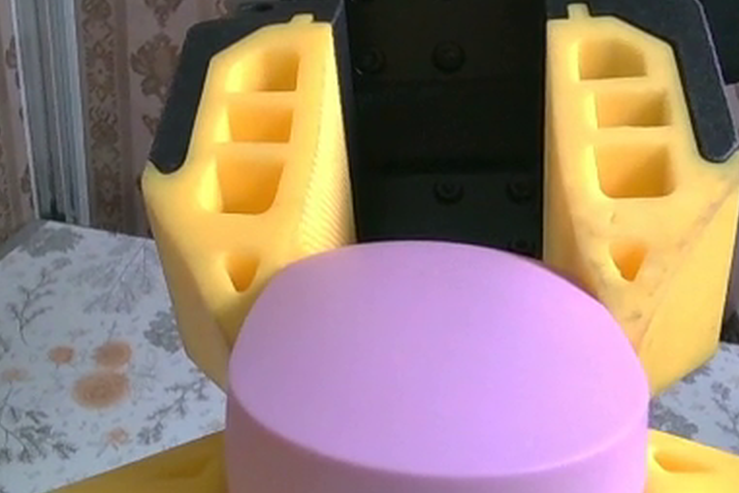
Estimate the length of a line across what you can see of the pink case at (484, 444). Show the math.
Actual size ~ 3.7 cm
Edges: (225, 444), (646, 444)
Size in the image = 646 - 225 = 421 px
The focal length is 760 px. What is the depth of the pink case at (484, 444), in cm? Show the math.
Depth = focal length * actual size / size in the image = 760 * 3.7 / 421 = 6.7 cm
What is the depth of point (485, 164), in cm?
16.3
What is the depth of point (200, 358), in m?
0.108
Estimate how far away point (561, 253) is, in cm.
10.5
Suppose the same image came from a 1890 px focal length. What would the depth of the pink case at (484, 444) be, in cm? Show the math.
Depth = focal length * actual size / size in the image = 1890 * 3.7 / 421 = 16.6 cm
